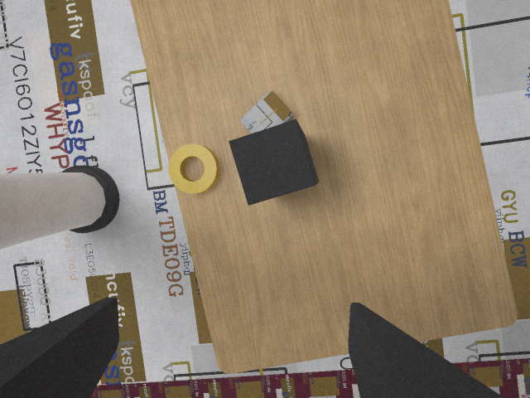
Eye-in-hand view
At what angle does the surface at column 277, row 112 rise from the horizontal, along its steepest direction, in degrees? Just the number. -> 0
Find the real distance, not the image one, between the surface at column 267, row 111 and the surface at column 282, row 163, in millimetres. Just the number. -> 163
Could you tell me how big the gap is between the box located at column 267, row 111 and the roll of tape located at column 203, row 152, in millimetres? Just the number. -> 54
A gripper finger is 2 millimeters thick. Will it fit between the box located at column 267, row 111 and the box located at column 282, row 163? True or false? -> True.
